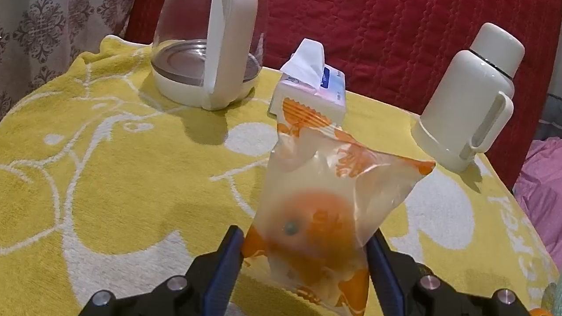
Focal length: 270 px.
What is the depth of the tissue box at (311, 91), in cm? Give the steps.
Actual size ≈ 9.0 cm
Edge pixels: (276, 85), (345, 97)
Size in pixels = √((345 - 276)² + (97 - 85)²) = 70 px
Distance from the camera = focal length · actual size / size in pixels = 270 · 9.0 / 70 = 34.7 cm
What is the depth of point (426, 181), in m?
0.339
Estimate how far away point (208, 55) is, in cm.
24.3
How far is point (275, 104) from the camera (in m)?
0.334
